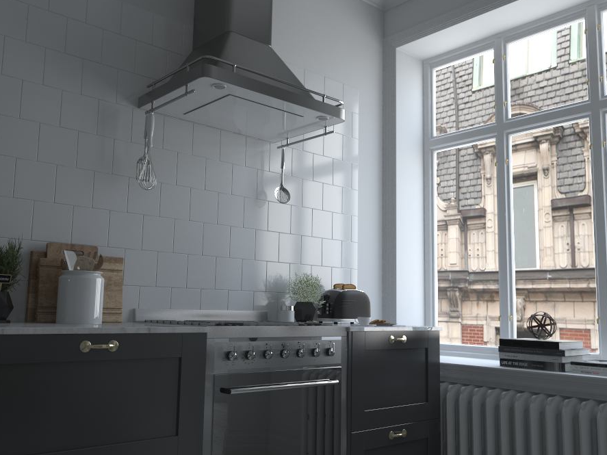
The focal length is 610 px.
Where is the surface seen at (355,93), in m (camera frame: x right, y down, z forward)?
(0.33, -0.86, 3.93)

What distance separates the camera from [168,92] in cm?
265

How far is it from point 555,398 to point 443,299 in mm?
1220

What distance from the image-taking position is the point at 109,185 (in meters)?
2.73

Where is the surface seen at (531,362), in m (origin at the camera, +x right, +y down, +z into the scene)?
(1.15, 0.68, 3.09)

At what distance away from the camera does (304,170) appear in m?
3.56

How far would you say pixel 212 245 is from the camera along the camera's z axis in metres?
3.08

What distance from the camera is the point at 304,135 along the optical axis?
11.8ft

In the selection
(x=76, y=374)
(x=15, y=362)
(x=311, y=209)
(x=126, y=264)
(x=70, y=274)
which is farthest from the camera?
(x=311, y=209)

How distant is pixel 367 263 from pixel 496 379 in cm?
107

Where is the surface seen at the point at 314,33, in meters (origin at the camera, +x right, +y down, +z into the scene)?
(0.07, -1.19, 3.72)

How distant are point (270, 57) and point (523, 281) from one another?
1976 millimetres

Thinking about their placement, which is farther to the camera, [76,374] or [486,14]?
[486,14]

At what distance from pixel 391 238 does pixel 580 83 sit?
1.42 meters

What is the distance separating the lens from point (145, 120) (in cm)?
280

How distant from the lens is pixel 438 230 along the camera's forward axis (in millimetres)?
4116

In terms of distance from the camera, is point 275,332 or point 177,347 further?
point 275,332

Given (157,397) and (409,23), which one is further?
(409,23)

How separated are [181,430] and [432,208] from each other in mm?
2519

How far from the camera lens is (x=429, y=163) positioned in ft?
13.7

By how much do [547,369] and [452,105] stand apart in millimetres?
1897

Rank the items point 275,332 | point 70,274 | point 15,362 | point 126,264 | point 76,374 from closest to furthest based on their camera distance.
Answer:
point 15,362, point 76,374, point 70,274, point 275,332, point 126,264

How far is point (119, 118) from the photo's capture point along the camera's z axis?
2791 millimetres
